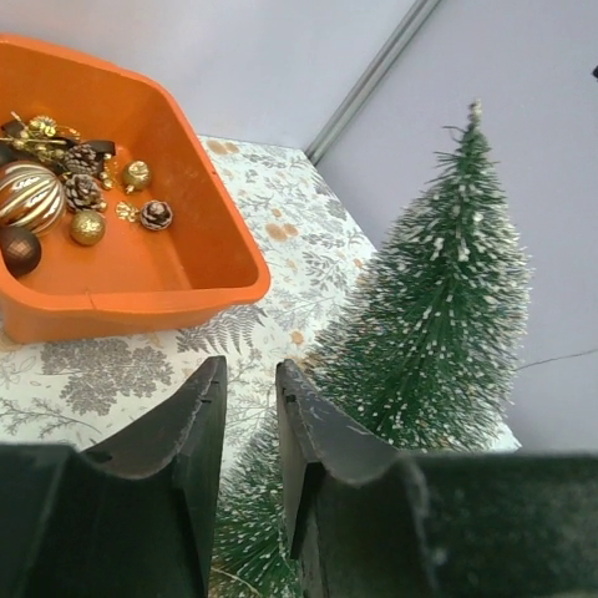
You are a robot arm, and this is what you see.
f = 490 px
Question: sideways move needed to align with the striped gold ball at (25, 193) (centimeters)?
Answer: left 22.3 cm

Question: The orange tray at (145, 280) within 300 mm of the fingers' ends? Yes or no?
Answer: no

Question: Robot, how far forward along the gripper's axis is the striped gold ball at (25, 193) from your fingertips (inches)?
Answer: ~11.8 in

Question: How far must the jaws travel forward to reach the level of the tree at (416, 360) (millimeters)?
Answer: ~25 mm

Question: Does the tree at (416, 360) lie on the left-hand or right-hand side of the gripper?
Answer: right

